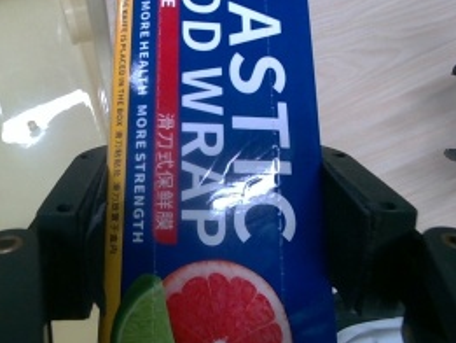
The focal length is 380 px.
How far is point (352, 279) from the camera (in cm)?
7.8
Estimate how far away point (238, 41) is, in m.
0.102
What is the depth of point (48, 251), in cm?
7.1
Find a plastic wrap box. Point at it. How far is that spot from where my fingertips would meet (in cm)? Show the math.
Where the fingertips would meet: at (205, 174), depth ≈ 11.4 cm
Plastic wrap box: at (222, 156), depth ≈ 9.1 cm
Ahead = object depth - fingertip depth = 9.1 - 11.4 = -2.3 cm
Right of the fingertips ≈ 0.2 cm
Down from the fingertips ≈ -0.6 cm
Total distance = √(ahead² + right² + down²) = √((-2.3)² + 0.2² + (-0.6)²) = 2.4 cm
